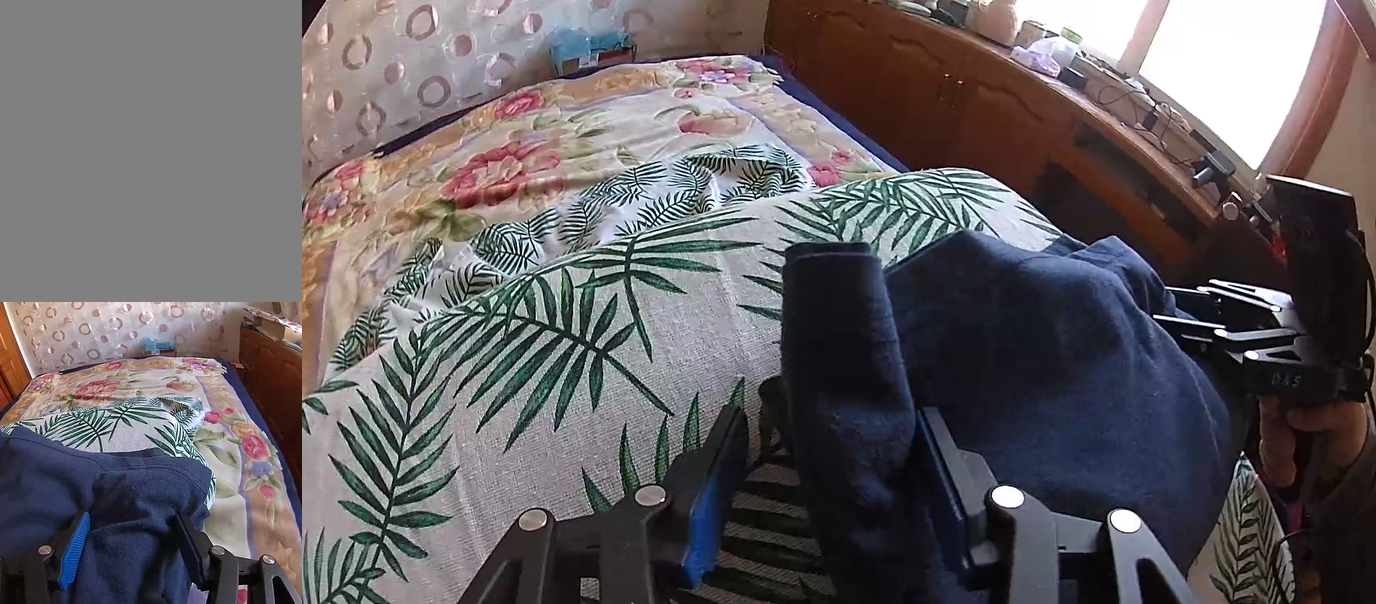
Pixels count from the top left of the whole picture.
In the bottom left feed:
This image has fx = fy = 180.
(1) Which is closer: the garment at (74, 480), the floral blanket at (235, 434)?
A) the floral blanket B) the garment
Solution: B
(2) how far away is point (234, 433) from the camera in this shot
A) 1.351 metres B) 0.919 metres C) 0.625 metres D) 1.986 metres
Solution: C
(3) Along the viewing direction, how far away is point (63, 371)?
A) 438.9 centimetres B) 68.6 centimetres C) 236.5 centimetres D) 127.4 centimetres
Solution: D
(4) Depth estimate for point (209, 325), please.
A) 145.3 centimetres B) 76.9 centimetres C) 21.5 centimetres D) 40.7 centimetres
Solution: A
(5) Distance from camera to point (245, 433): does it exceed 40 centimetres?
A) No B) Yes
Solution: B
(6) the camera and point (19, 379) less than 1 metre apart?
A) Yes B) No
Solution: B
